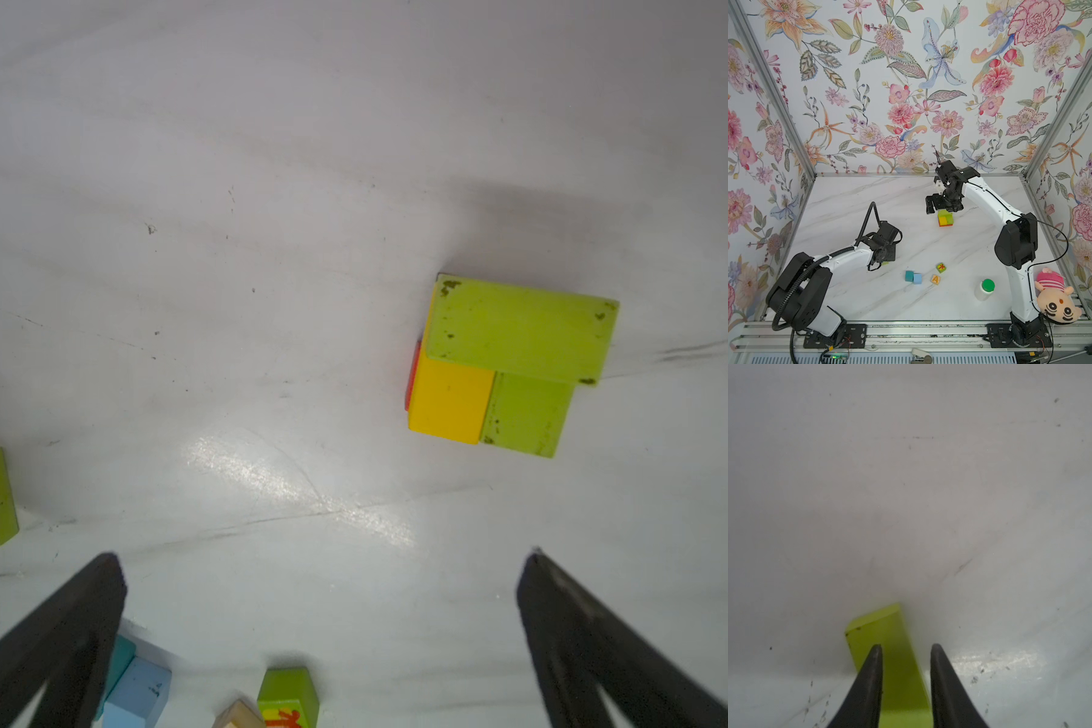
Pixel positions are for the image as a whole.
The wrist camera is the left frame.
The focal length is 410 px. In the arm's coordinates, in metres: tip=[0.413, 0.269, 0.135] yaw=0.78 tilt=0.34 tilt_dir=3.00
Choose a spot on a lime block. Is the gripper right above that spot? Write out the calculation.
Lime block: pixel (528, 413)
Spot straight below the gripper: (364, 401)
Gap right in the image: about 0.071 m
Gap up in the image: about 0.009 m, after correcting for the viewing angle (in raw pixels, the point is below the landing spot)
Image right, in the arm's axes = (cos(yaw), sin(yaw)) = (cos(0.78), sin(0.78)) = (0.711, 0.703)
Image up, in the arm's axes = (-sin(yaw), cos(yaw)) = (-0.703, 0.711)
Move = gap right * image right + gap up * image up = 0.071 * (0.711, 0.703) + 0.009 * (-0.703, 0.711) = (0.044, 0.056) m
Target = tip + move = (0.413, 0.269) + (0.044, 0.056) = (0.457, 0.325) m
Length of the move = sqrt(0.044^2 + 0.056^2) = 0.071 m
Lined up (within 0.02 m)? 0.071 >= 0.02, so no
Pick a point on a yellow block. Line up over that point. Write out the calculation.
Yellow block: pixel (450, 404)
Spot straight below the gripper: (364, 401)
Gap right in the image: about 0.039 m
Gap up in the image: about 0.011 m
Image right, in the arm's axes = (cos(yaw), sin(yaw)) = (cos(0.78), sin(0.78)) = (0.711, 0.703)
Image up, in the arm's axes = (-sin(yaw), cos(yaw)) = (-0.703, 0.711)
Move = gap right * image right + gap up * image up = 0.039 * (0.711, 0.703) + 0.011 * (-0.703, 0.711) = (0.020, 0.035) m
Target = tip + move = (0.413, 0.269) + (0.020, 0.035) = (0.433, 0.304) m
Length of the move = sqrt(0.020^2 + 0.035^2) = 0.040 m
Lined up to begin with (within 0.02 m)? 0.040 >= 0.02, so no
